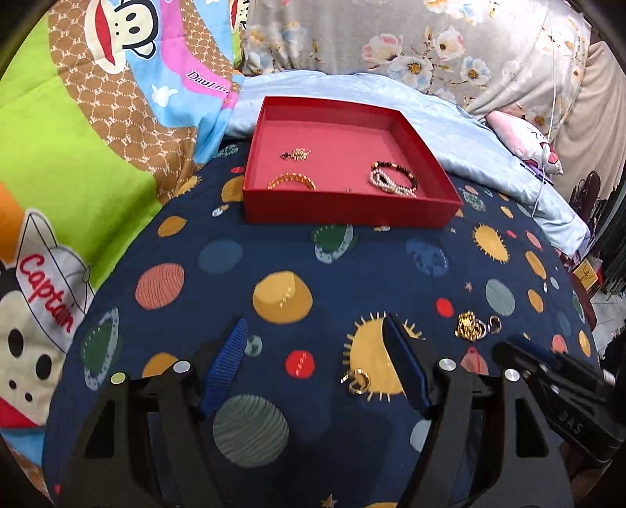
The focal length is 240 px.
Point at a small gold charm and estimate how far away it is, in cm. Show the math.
Pixel: (296, 154)
Edge pixels: (281, 154), (309, 154)
Size in the image = 309 - 281 = 28 px
Real size: about 3.9 cm
Distance = focal length * real size / size in the image = 240 * 3.9 / 28 = 33.4 cm
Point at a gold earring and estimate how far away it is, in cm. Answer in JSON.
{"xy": [358, 381], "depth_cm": 14.6}
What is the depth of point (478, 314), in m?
0.19
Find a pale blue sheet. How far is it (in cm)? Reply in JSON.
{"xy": [470, 133], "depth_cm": 69.8}
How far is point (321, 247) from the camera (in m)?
0.23
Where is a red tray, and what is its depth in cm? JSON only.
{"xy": [344, 205], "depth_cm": 22.8}
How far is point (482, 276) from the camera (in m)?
0.23
